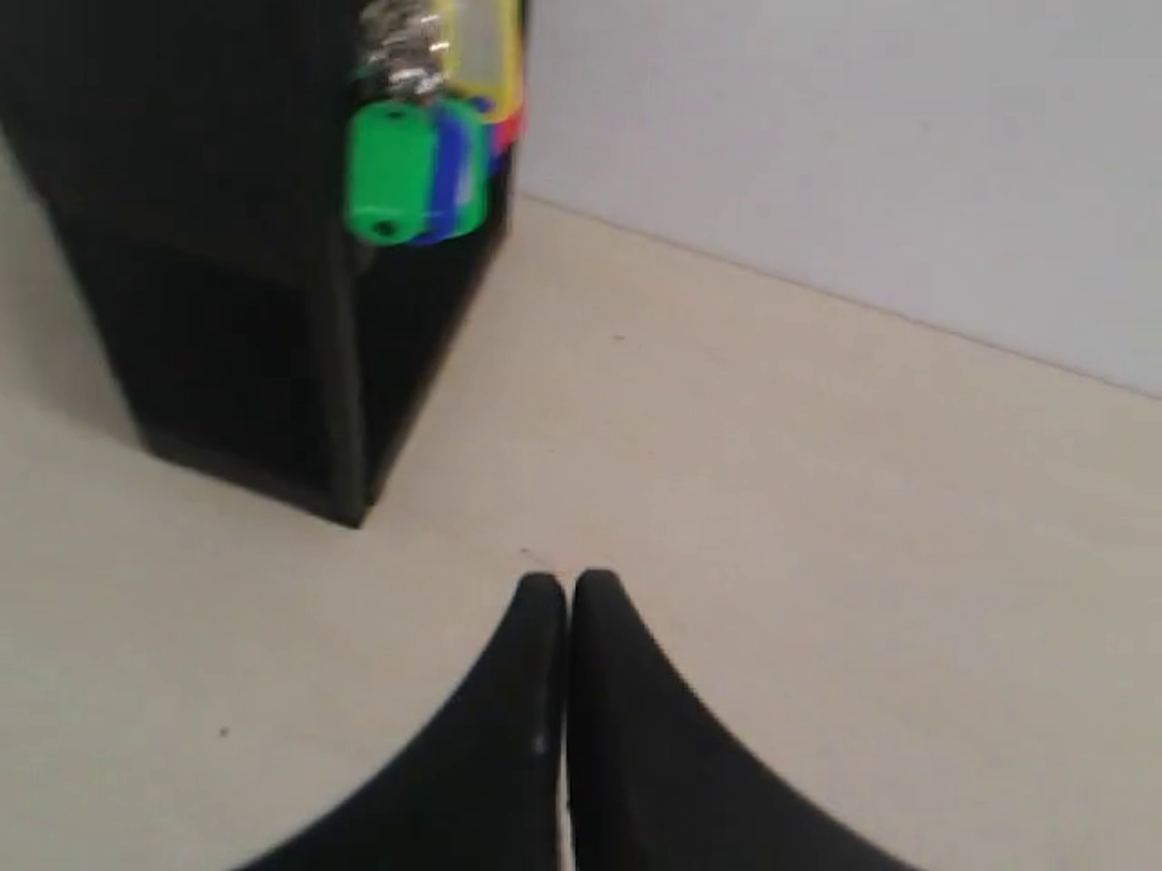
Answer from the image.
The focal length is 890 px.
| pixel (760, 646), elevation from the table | 0.0 cm |
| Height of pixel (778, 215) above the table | 5.8 cm |
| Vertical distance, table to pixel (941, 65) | 16.9 cm |
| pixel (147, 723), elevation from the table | 0.0 cm |
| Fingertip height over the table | 26.3 cm |
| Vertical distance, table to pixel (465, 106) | 22.1 cm |
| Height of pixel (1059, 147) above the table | 14.7 cm |
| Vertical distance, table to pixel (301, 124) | 22.7 cm |
